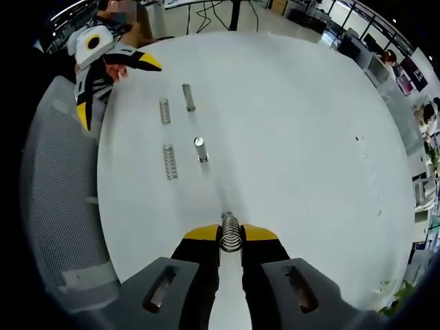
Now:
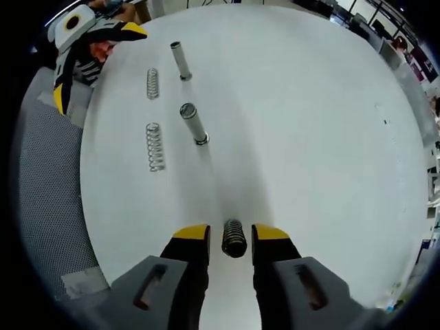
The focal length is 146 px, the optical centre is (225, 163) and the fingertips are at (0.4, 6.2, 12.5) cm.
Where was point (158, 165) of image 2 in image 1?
[173, 175]
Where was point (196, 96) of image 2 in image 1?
[200, 126]
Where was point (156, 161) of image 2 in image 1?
[171, 172]
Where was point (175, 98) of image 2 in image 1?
[183, 125]
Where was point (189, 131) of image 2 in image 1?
[197, 153]
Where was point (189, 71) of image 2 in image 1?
[193, 105]
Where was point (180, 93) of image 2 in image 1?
[187, 121]
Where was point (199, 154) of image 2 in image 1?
[202, 168]
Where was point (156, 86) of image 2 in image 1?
[167, 113]
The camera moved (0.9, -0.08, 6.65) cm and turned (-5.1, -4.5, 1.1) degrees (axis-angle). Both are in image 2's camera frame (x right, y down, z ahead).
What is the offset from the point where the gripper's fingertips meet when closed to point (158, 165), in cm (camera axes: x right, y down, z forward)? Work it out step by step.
Same point in image 1: (173, 175)
Lens distortion: small
With the camera's turn undone = (173, 175) rotated by (5.1, 4.5, -1.1) degrees = (186, 163)
Parallax in x = 186 − 158 = 28 px
Pixels from centre = 186 − 225 = -39 px
Depth = (focal length × move right − pixels from centre × move ahead) / parallax = (146 × 0.9 − (-39) × 6.65) / 28 = (131.4 − (-259.35)) / 28 = 390.75 / 28 = 14.0 cm
Right of the camera ≈ -6.9 cm
Down from the camera ≈ 0.2 cm
Offset = (right, down, depth) − fingertips = (-6.9, 0.2, 14.0) − (0.4, 6.2, 12.5) = (-7.3, -6.0, 1.5) cm
If I closed now, would that point be between the fingertips? no
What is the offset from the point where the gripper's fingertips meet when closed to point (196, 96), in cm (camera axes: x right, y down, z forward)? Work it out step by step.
Same point in image 1: (200, 126)
Lens distortion: too large to triangulate
Estimated depth ≈ 15.8 cm
Right of the camera ≈ -3.5 cm
Down from the camera ≈ -7.9 cm
Offset = (right, down, depth) − fingertips = (-3.5, -7.9, 15.8) − (0.4, 6.2, 12.5) = (-3.9, -14.1, 3.3) cm
If I closed now, would that point be between the fingertips? no
